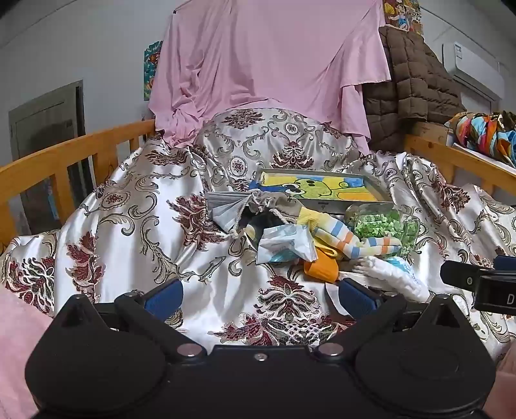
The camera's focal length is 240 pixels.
how long is the white packet at (287, 242) actually, not in the image
=> ~0.072 m.
the white packet at (287, 242) how wide
=> ~0.050 m.
Depth estimate for the white packet at (287, 242), please.
=> ~0.309 m.
